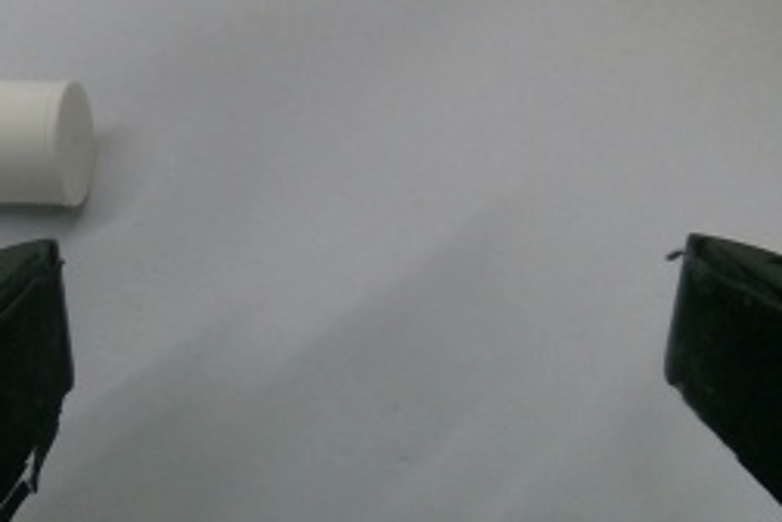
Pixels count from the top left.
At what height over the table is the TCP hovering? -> The tips are 0.024 meters up.
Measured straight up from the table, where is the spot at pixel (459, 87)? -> It's 0.000 meters up.
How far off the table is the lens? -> It's 0.127 meters up.
